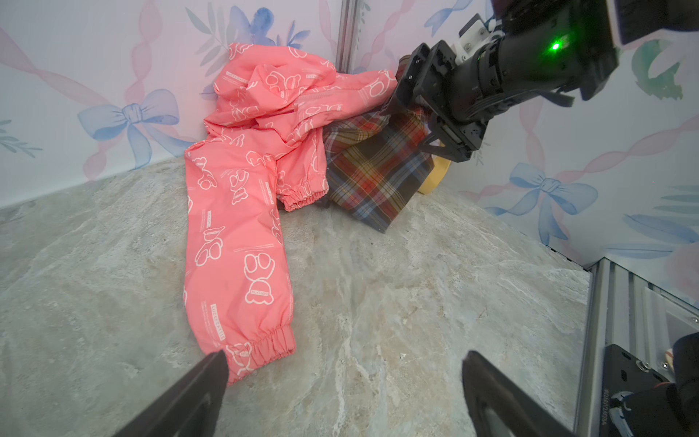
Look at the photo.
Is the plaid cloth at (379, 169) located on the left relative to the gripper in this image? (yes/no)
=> no
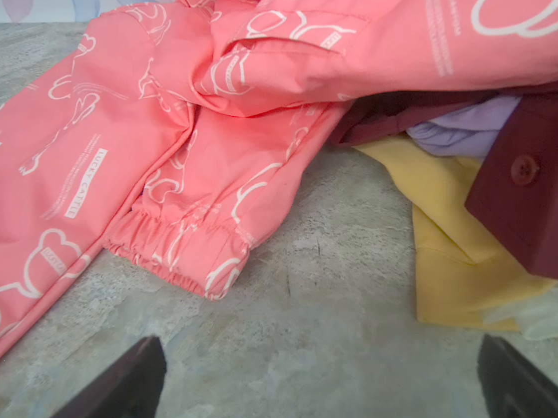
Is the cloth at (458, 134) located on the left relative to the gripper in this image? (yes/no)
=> no
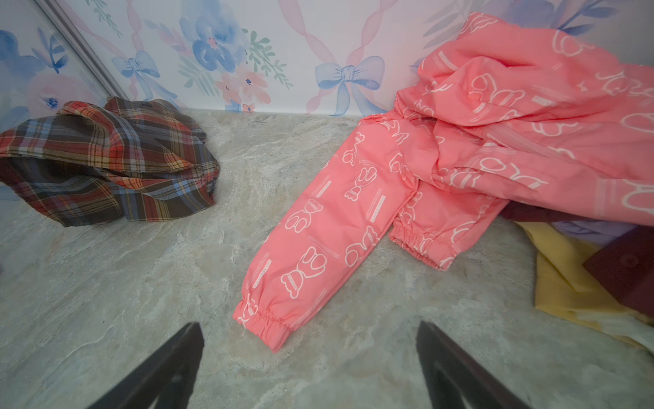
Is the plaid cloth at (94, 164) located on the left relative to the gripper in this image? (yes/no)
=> yes
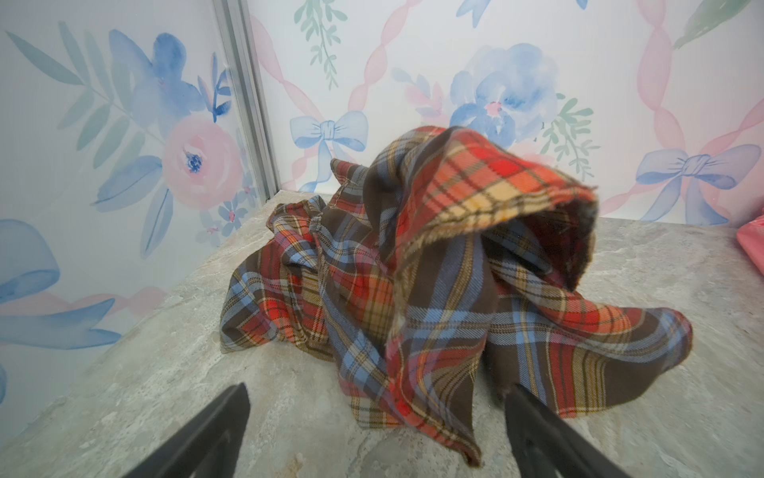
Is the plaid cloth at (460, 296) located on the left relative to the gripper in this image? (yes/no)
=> no
